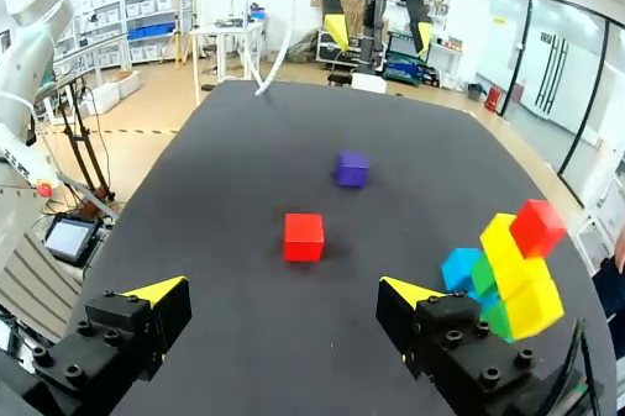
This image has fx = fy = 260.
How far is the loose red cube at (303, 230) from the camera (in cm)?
21.8
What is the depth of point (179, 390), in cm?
12.5
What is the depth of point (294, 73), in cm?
321.0
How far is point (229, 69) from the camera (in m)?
3.066
